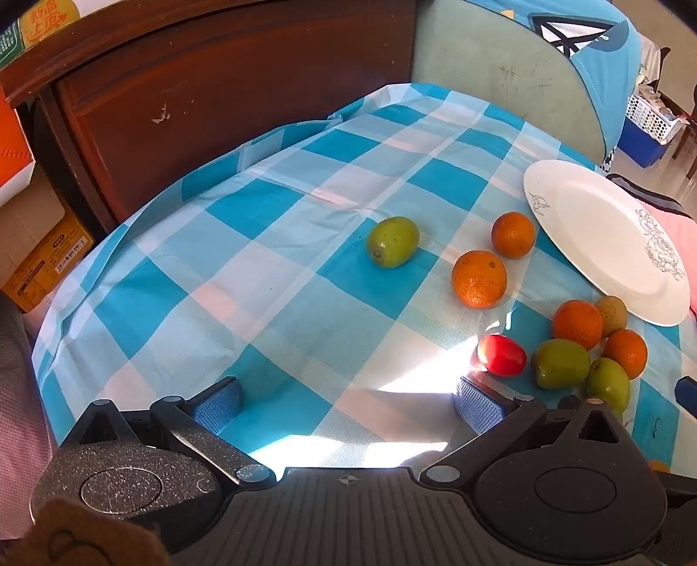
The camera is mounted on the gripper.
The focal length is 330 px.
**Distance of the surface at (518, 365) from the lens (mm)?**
Looking through the camera, the surface at (518, 365) is about 139mm away.

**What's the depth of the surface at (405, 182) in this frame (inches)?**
From where the picture was taken, the surface at (405, 182) is about 9.2in away.

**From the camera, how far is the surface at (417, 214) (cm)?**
The distance from the camera to the surface at (417, 214) is 21.2cm.

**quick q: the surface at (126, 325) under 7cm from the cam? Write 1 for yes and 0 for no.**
0

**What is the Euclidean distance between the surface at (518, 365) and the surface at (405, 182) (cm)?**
Between the surface at (518, 365) and the surface at (405, 182), the distance is 15.8cm.

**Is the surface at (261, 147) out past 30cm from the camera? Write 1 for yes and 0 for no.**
0

